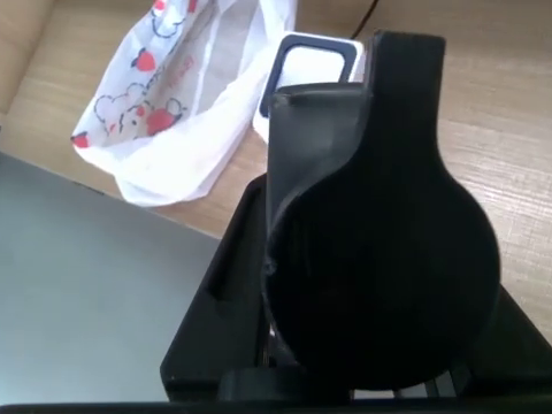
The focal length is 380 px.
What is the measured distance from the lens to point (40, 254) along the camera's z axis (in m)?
1.61

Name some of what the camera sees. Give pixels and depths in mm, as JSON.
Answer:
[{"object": "scanner", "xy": [306, 63], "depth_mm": 377}, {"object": "shopping bag", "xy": [181, 104], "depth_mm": 517}]

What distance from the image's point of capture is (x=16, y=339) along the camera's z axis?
1.53 m

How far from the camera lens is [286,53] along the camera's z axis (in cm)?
38.8

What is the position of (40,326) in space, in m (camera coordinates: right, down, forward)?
(-0.900, 0.458, 1.501)

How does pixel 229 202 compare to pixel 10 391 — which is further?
pixel 10 391

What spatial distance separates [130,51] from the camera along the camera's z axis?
48.9cm

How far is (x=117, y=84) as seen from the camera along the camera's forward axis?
476mm

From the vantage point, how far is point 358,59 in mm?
349

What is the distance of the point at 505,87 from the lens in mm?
353

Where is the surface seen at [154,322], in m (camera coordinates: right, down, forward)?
(-0.408, 0.393, 1.307)

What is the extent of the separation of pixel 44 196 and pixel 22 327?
54.6 centimetres

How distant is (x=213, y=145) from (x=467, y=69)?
0.913 feet

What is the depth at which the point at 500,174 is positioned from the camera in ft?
1.10

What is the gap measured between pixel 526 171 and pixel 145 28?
18.83 inches

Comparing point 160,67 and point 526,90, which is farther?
point 160,67

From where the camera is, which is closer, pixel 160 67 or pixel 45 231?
pixel 160 67

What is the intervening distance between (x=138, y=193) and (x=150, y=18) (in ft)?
0.77
